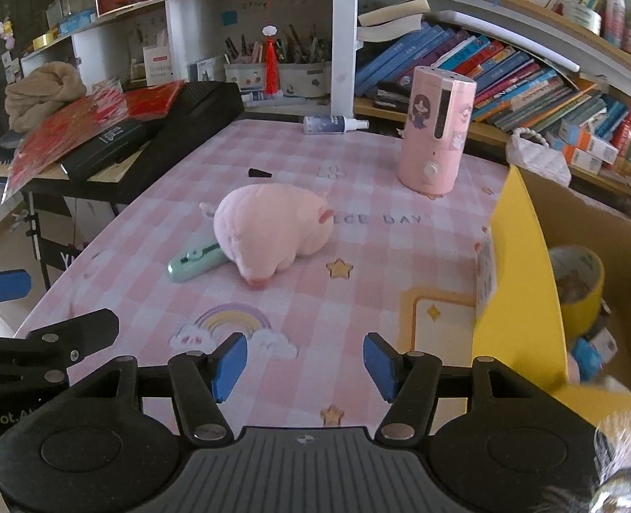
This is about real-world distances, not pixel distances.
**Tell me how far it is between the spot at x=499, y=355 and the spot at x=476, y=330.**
Around 71 mm, point to point.

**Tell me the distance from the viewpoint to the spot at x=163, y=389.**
Roughly 75 mm.

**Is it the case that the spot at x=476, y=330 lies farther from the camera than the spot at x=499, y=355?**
yes

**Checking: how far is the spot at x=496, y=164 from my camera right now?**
About 504 mm from the camera.

